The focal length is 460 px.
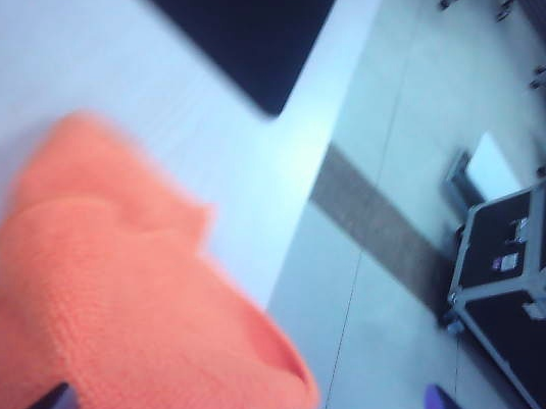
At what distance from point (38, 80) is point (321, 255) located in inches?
49.84

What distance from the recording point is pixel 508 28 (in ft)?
12.660

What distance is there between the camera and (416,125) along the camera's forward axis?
7.111 ft

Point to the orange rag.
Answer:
[112, 306]

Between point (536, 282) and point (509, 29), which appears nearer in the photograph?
point (536, 282)

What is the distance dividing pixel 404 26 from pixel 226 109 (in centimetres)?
242.0

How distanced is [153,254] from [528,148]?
3494mm

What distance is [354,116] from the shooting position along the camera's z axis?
1.837 meters

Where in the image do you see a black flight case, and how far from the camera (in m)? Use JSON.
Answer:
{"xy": [540, 296], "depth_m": 1.450}

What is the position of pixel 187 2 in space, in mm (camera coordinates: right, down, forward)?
(-58, -137, 318)

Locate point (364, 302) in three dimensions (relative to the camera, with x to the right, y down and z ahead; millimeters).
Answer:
(302, 322, 1511)

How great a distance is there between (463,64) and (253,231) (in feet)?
9.744

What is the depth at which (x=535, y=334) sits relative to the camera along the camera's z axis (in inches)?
61.37

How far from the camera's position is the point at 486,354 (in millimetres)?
1912

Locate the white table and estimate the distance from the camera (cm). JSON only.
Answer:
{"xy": [82, 50], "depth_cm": 25.5}

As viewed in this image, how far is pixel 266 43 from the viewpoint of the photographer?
361 millimetres

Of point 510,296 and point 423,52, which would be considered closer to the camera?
point 510,296

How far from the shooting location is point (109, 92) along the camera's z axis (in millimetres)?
259

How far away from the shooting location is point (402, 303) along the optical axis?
164.4 centimetres

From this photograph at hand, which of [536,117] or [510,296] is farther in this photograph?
[536,117]
